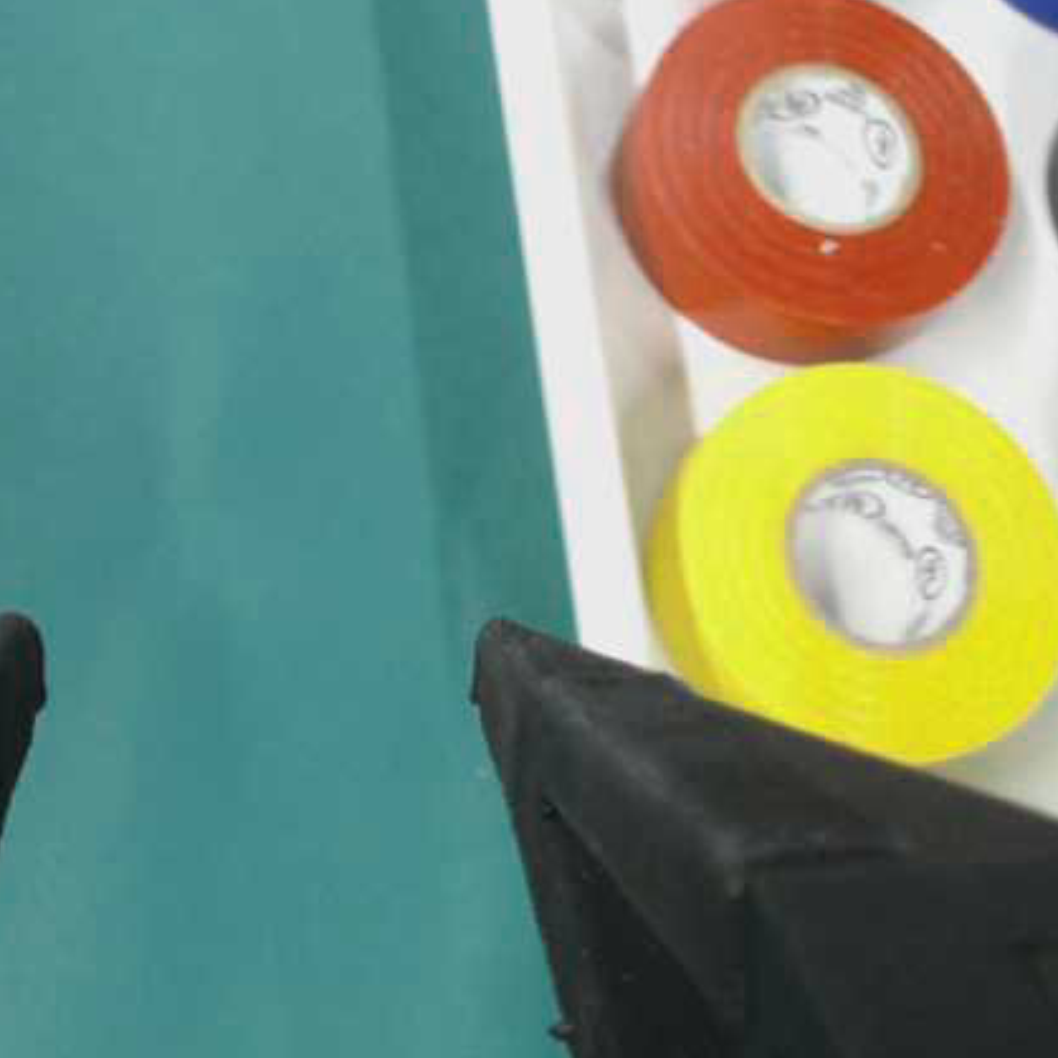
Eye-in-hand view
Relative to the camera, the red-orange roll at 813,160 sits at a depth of 33 cm.
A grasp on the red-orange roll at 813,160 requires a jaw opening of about 7 cm.
